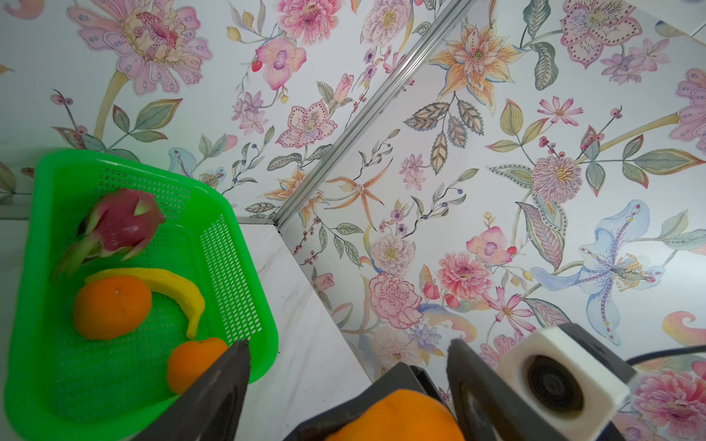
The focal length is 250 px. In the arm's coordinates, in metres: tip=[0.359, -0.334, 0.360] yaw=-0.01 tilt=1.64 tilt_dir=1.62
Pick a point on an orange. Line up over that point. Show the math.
Orange: pixel (397, 418)
Going straight down, the gripper lands: below the picture
Offset right in the picture ≈ 0.024 m
Offset up in the picture ≈ -0.011 m (as if seen from straight overhead; perspective puts the point's pixel above the landing spot)
Picture right, in the arm's axes = (cos(yaw), sin(yaw)) = (cos(-0.01), sin(-0.01)) = (1.000, -0.010)
Picture up, in the arm's axes = (-sin(yaw), cos(yaw)) = (0.010, 1.000)
Move = offset right × picture right + offset up × picture up = 0.024 × (1.000, -0.010) + (-0.011) × (0.010, 1.000) = (0.024, -0.011) m
Goal = tip + move = (0.359, -0.334) + (0.024, -0.011) = (0.383, -0.345) m
Length of the move = √(0.024² + (-0.011)²) = 0.026 m
Lined up to begin with (within 0.02 m)? 0.026 ≥ 0.02, so no
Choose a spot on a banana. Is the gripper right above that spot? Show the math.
Banana: pixel (179, 286)
Going straight down, the gripper lands: below the picture
Offset right in the picture ≈ -0.088 m
Offset up in the picture ≈ 0.268 m
Picture right, in the arm's axes = (cos(yaw), sin(yaw)) = (cos(-0.01), sin(-0.01)) = (1.000, -0.010)
Picture up, in the arm's axes = (-sin(yaw), cos(yaw)) = (0.010, 1.000)
Move = offset right × picture right + offset up × picture up = -0.088 × (1.000, -0.010) + 0.268 × (0.010, 1.000) = (-0.085, 0.269) m
Goal = tip + move = (0.359, -0.334) + (-0.085, 0.269) = (0.274, -0.065) m
Length of the move = √((-0.085)² + 0.269²) = 0.282 m
Lined up (within 0.02 m)? 0.282 ≥ 0.02, so no
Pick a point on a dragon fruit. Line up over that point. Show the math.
Dragon fruit: pixel (121, 225)
Going straight down, the gripper lands: below the picture
Offset right in the picture ≈ -0.200 m
Offset up in the picture ≈ 0.266 m
Picture right, in the arm's axes = (cos(yaw), sin(yaw)) = (cos(-0.01), sin(-0.01)) = (1.000, -0.010)
Picture up, in the arm's axes = (-sin(yaw), cos(yaw)) = (0.010, 1.000)
Move = offset right × picture right + offset up × picture up = -0.200 × (1.000, -0.010) + 0.266 × (0.010, 1.000) = (-0.197, 0.268) m
Goal = tip + move = (0.359, -0.334) + (-0.197, 0.268) = (0.162, -0.066) m
Length of the move = √((-0.197)² + 0.268²) = 0.333 m
Lined up to begin with (within 0.02 m)? 0.333 ≥ 0.02, so no
